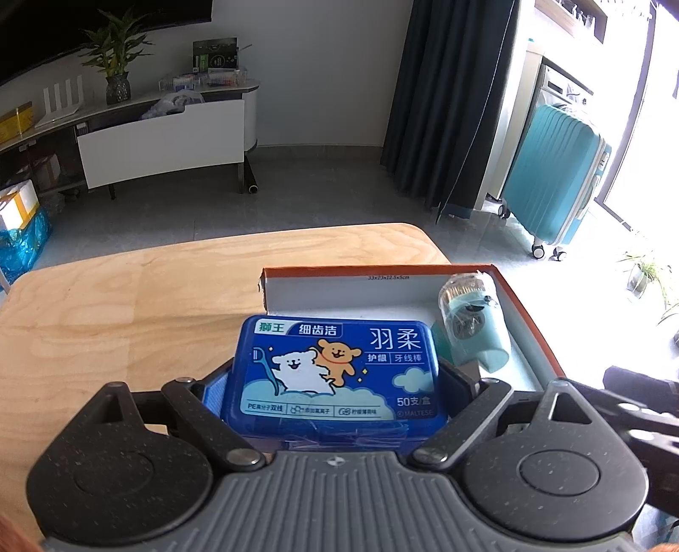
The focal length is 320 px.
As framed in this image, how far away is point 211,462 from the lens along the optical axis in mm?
63

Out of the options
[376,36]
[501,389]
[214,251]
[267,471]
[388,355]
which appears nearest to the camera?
[267,471]

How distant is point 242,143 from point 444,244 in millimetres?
802

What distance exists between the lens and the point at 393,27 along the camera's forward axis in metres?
1.09

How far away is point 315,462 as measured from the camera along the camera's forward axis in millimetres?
59

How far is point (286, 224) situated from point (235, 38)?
0.84m

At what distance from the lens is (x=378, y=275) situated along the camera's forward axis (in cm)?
27.4

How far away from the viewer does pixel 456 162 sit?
1.06 metres

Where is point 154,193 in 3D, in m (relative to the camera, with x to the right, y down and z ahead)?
(-0.784, -0.416, 1.143)

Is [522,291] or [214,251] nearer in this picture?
[214,251]

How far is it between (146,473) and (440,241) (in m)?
1.17

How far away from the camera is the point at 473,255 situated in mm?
1093

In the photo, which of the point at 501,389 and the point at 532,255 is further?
the point at 532,255

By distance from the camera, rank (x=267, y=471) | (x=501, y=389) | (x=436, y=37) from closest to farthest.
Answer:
(x=267, y=471) → (x=501, y=389) → (x=436, y=37)

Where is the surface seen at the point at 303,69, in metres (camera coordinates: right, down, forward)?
(-0.159, -0.999, 1.173)

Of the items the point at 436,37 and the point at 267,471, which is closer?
the point at 267,471

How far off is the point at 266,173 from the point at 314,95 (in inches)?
17.43

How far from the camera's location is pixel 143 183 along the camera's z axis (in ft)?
3.94

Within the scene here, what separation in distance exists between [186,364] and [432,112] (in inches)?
49.22

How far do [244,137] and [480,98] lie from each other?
0.83 metres

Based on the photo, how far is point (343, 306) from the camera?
290mm

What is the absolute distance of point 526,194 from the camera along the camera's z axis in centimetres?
119.0

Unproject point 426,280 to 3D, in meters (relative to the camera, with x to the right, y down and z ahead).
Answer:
(0.081, -0.011, 0.287)
